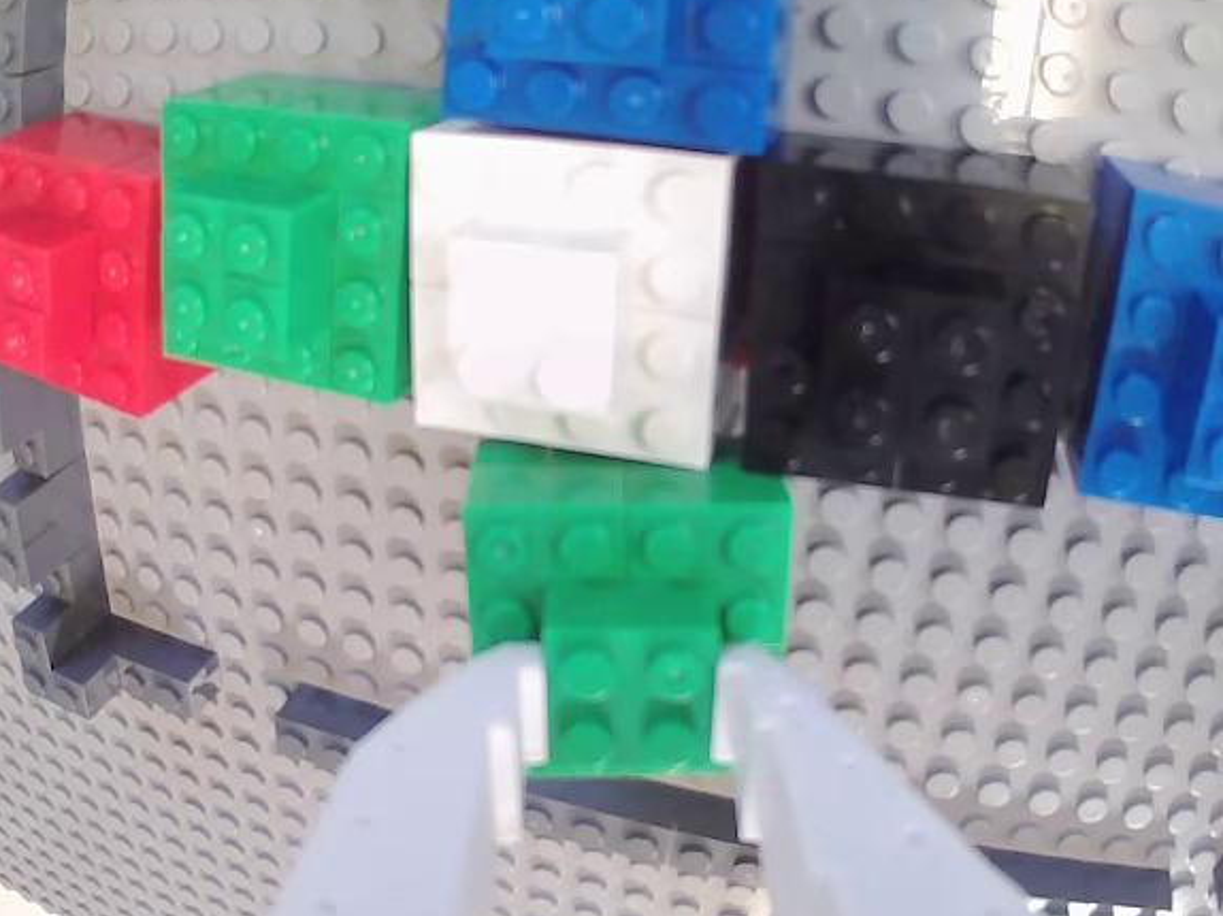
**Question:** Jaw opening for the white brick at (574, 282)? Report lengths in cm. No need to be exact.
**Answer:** 3

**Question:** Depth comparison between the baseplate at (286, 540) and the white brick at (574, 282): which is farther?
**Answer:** baseplate

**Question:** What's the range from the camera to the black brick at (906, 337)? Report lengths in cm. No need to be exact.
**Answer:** 11

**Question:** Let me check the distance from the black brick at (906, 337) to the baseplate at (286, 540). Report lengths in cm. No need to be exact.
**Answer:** 10

